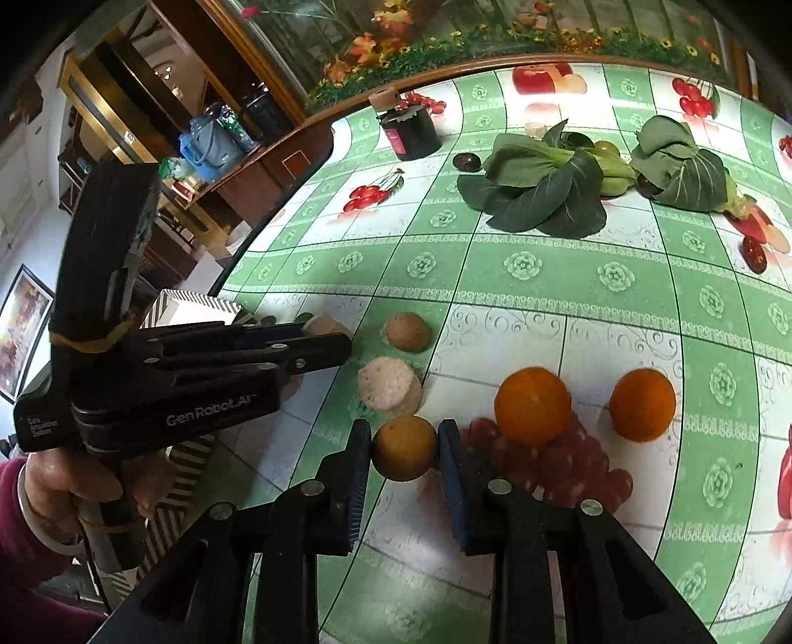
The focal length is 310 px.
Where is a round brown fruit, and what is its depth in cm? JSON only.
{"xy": [405, 444], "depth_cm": 10.9}
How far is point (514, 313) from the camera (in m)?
0.158
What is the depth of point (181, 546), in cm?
4.9
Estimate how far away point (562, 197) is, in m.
0.162
